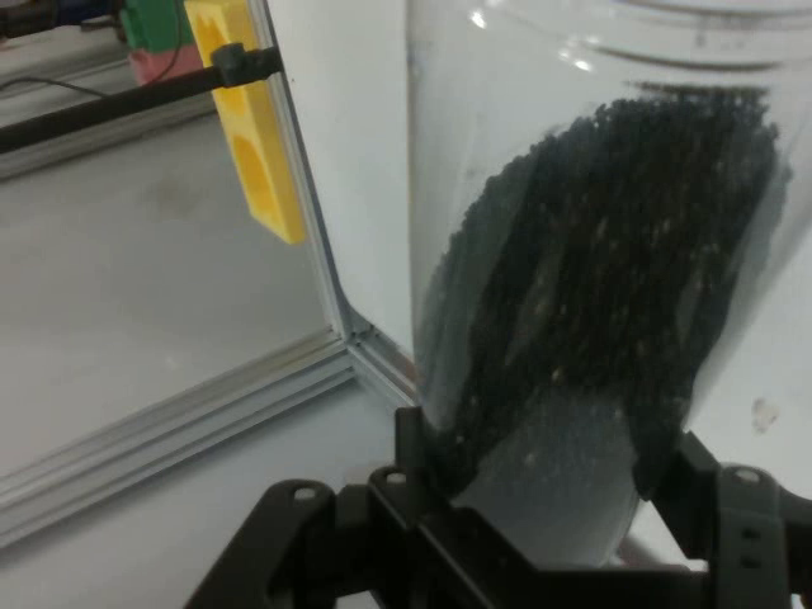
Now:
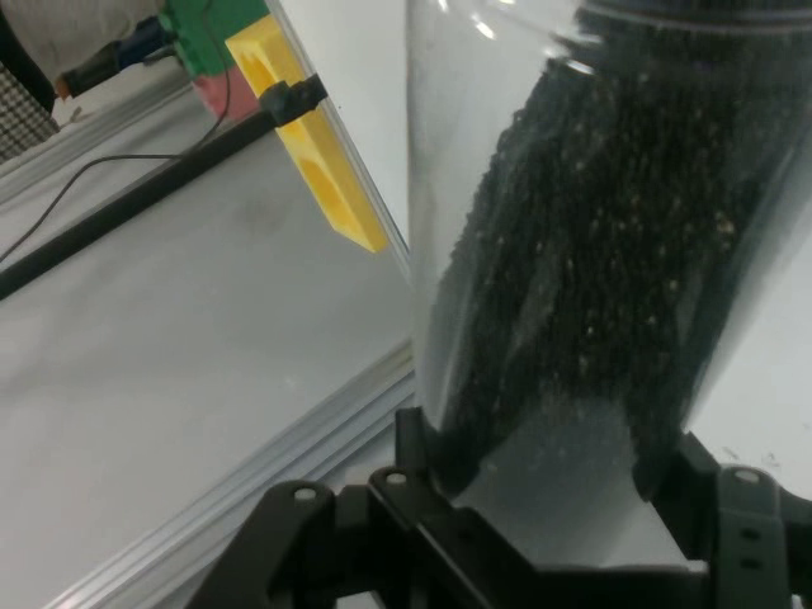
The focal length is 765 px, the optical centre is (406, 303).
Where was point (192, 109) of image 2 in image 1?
[121, 82]
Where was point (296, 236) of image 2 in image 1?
[206, 224]
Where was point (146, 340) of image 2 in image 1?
[22, 295]
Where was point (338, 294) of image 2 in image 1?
[239, 287]
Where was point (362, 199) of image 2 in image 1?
[289, 188]
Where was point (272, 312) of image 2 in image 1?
[165, 291]
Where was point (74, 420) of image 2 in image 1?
out of view
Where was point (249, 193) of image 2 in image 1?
[165, 173]
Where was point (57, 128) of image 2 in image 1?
out of view
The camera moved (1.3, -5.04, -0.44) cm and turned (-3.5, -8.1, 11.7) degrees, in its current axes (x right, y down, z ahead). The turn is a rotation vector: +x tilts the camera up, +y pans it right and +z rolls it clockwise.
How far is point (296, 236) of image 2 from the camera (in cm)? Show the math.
Match in image 1: (206, 224)
Lens distortion: small
With the camera's turn undone = (206, 224) rotated by (3.5, 8.1, -11.7) degrees = (300, 210)
Parallax in y = 210 - 236 = -26 px
Pixels from centre = 210 - 303 = -93 px
Depth = (focal length · move down - pixels from centre · move ahead) / parallax = (765 · (-5.04) - (-93) · (-0.44)) / (-26) = (-3855.6 - 40.92) / (-26) = -3896.52 / (-26) = 149.9 cm
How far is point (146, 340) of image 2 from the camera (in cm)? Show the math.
Match in image 1: (22, 295)
Lens distortion: small
With the camera's turn undone = (22, 295) rotated by (3.5, 8.1, -11.7) degrees = (150, 313)
Parallax in y = 313 - 340 = -27 px
Pixels from centre = 313 - 303 = 10 px
Depth = (focal length · move down - pixels from centre · move ahead) / parallax = (765 · (-5.04) - 10 · (-0.44)) / (-27) = (-3855.6 - (-4.4)) / (-27) = -3851.2 / (-27) = 142.6 cm
